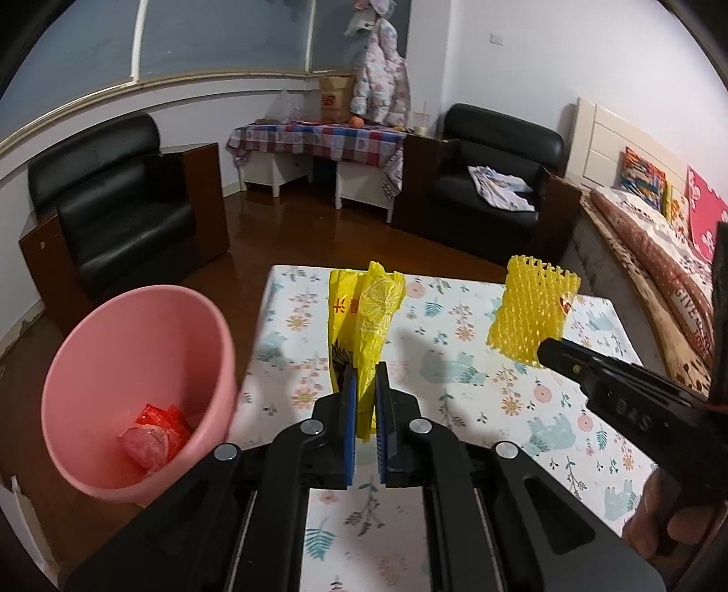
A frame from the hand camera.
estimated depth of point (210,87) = 48.4in.
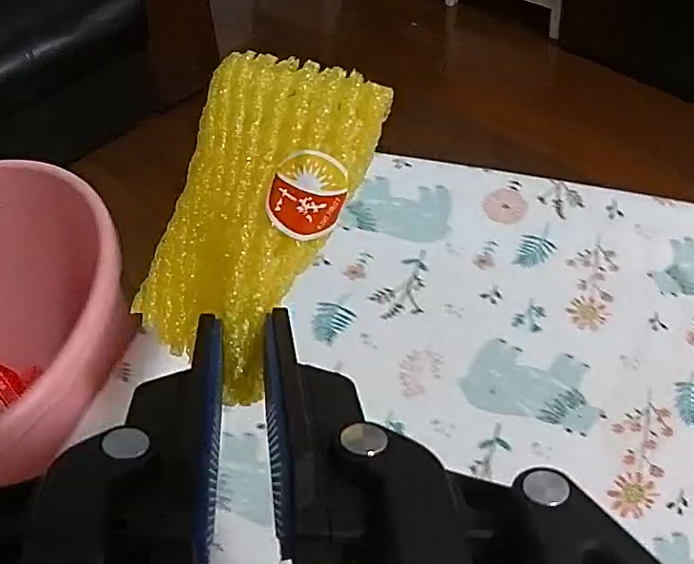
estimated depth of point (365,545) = 2.9in.
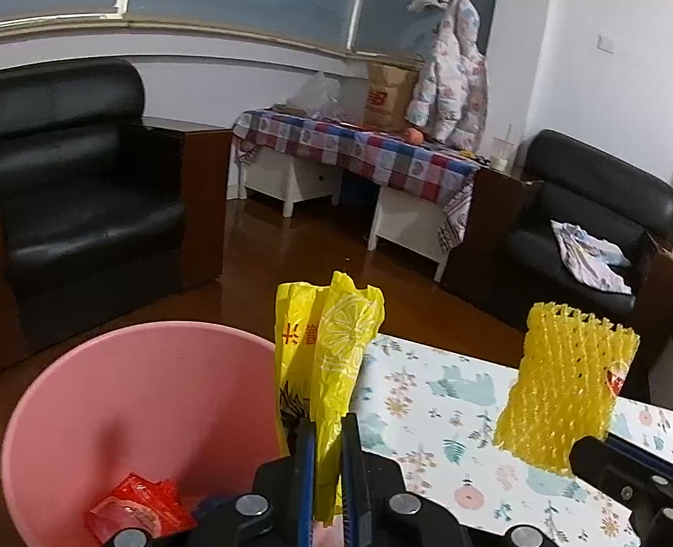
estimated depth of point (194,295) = 50.8in.
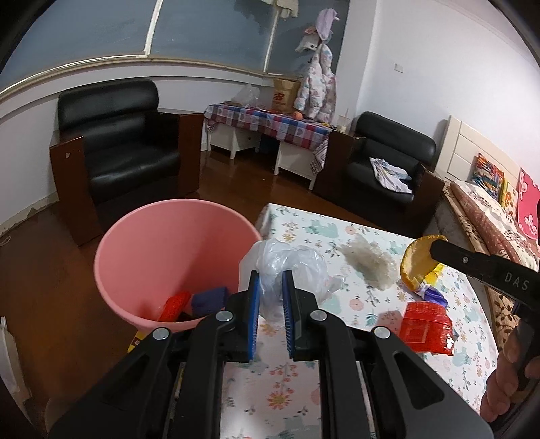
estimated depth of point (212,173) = 66.1in.
